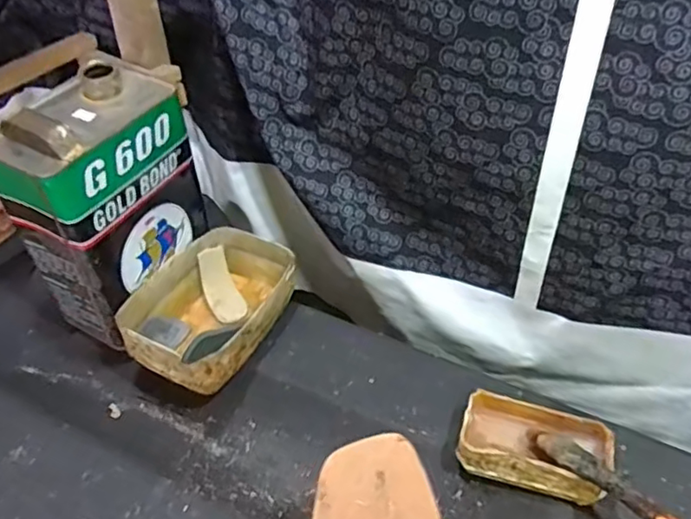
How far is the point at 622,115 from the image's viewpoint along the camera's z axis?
0.573 m

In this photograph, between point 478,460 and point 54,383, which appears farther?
point 54,383

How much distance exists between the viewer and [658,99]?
0.549 meters

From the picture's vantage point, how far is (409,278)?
0.806 metres

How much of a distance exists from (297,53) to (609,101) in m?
0.359

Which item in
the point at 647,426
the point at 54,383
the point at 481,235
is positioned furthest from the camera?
the point at 647,426

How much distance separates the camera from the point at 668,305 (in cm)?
69.4

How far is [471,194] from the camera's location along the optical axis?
70.0 centimetres

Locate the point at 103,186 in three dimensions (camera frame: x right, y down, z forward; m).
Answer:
(-0.212, -0.064, 0.535)

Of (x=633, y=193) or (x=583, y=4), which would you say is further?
(x=633, y=193)

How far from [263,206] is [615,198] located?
503 mm

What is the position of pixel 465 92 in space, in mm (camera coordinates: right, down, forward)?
(122, -170, 621)

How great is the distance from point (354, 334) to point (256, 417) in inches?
5.27

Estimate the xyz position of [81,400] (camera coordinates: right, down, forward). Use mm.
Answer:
(-272, 145, 627)

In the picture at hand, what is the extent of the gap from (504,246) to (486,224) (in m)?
0.034

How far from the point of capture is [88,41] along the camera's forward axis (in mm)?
834

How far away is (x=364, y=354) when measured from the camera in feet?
2.104

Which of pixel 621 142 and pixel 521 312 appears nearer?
pixel 621 142

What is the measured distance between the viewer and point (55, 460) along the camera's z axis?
0.560 metres

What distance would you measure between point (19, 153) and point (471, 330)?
1.854 ft

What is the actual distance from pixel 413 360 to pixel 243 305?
0.205 metres

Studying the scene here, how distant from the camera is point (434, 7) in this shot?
0.579 metres

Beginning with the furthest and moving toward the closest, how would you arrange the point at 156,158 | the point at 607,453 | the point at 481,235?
1. the point at 481,235
2. the point at 156,158
3. the point at 607,453
